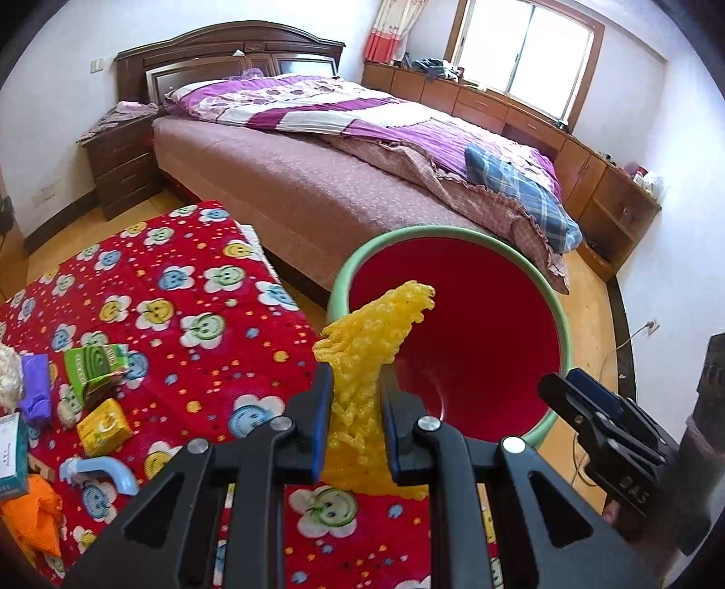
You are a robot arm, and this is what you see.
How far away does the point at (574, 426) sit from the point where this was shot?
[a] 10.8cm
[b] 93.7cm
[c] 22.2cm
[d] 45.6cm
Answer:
[a]
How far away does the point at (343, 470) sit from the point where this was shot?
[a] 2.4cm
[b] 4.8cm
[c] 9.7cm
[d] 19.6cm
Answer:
[c]
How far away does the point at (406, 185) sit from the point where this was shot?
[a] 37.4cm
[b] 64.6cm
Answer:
[b]
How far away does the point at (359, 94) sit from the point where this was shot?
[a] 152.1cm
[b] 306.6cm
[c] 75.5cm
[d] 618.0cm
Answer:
[a]
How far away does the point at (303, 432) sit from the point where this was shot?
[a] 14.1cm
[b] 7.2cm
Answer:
[b]
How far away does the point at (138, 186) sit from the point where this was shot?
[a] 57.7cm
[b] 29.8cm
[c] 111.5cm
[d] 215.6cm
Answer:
[c]
